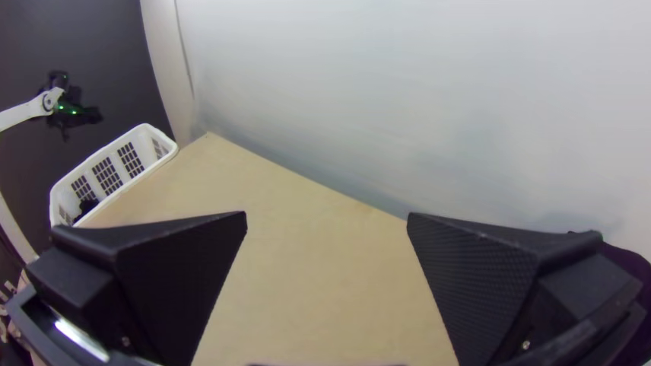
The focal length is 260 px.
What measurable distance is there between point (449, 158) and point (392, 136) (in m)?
0.14

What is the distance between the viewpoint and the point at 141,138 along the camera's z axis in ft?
2.98

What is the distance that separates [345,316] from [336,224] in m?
0.20

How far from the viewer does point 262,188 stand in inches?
24.40

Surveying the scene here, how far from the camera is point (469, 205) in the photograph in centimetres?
55.4

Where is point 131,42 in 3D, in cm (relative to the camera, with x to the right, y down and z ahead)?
(-117.1, -78.4, 106.0)

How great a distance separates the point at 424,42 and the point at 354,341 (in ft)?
1.74

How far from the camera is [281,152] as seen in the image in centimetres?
86.9

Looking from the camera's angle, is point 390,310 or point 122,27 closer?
point 390,310

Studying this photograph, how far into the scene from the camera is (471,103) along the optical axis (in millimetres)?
423

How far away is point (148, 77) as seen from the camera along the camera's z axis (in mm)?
1271

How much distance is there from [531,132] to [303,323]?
0.53 meters

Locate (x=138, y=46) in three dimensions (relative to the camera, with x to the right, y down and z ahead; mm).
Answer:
(-1143, -782, 1113)

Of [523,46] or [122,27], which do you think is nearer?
[523,46]

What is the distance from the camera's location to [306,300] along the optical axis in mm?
414

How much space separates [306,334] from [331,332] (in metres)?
0.04

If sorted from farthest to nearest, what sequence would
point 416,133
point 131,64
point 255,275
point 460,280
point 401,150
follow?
point 131,64 → point 401,150 → point 416,133 → point 255,275 → point 460,280

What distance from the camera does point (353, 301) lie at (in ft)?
1.34

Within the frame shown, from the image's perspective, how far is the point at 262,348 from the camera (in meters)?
0.35

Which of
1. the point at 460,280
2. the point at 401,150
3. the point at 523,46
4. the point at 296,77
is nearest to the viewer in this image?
the point at 460,280

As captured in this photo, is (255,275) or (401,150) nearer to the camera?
(255,275)

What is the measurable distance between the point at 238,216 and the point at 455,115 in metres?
0.48

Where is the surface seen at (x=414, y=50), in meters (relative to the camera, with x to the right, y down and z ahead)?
(0.171, -0.248, 0.429)
